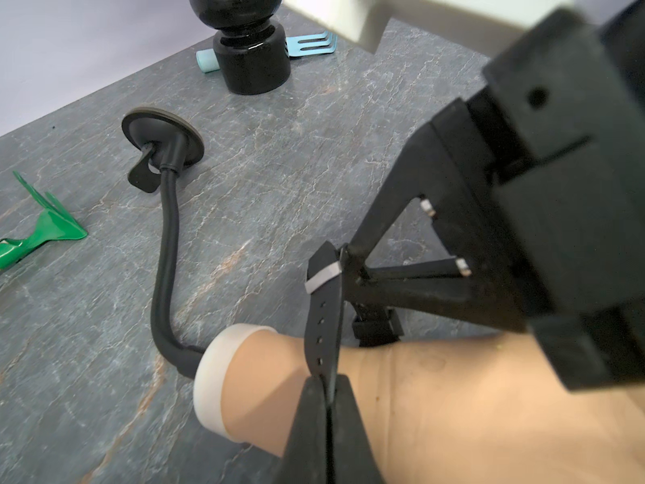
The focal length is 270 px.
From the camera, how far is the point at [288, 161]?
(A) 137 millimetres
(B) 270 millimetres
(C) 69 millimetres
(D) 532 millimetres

B

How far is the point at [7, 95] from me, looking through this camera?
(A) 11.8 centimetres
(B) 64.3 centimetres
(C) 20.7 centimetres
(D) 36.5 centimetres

D

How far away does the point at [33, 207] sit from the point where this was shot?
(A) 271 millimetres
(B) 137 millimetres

A

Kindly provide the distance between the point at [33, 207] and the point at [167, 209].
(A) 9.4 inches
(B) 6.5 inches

B

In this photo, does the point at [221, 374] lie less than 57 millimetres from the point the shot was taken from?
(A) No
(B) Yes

A

